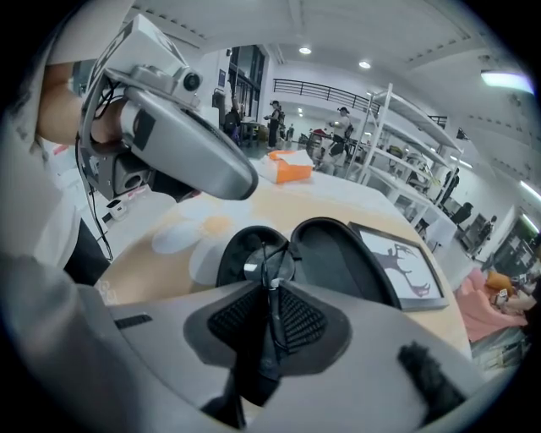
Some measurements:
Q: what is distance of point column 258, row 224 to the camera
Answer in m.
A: I'd estimate 0.206 m.
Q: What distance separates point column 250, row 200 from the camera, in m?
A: Its depth is about 0.264 m.
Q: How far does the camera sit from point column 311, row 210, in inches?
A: The camera is 10.3 in from point column 311, row 210.
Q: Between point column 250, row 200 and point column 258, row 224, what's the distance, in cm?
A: roughly 7.9 cm
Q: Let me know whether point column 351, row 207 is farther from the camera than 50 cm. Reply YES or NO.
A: NO
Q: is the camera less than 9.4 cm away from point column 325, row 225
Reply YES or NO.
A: NO
